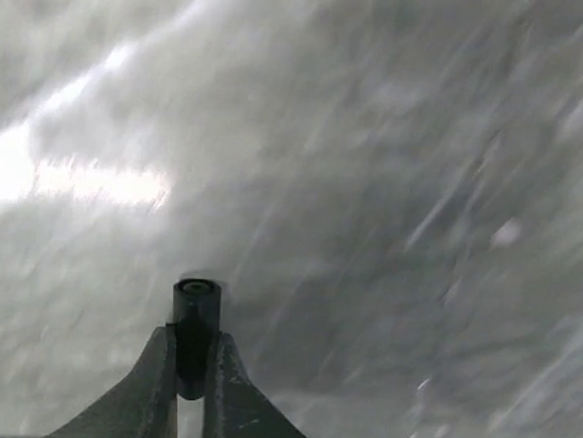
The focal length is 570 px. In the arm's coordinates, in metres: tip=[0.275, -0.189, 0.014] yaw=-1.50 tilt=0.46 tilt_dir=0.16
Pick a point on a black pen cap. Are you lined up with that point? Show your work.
Black pen cap: pixel (194, 302)
Where the gripper would land: (202, 333)
Gap right in the picture ≈ -0.001 m
Gap up in the picture ≈ 0.013 m
Picture right, in the arm's axes = (cos(yaw), sin(yaw)) = (cos(-1.50), sin(-1.50)) = (0.071, -0.997)
Picture up, in the arm's axes = (-sin(yaw), cos(yaw)) = (0.997, 0.071)
Move = gap right × picture right + gap up × picture up = -0.001 × (0.071, -0.997) + 0.013 × (0.997, 0.071) = (0.013, 0.002) m
Target = tip + move = (0.275, -0.189) + (0.013, 0.002) = (0.288, -0.187) m
Length of the move = √(0.013² + 0.002²) = 0.013 m
Lined up (within 0.02 m)? 0.013 < 0.02, so yes
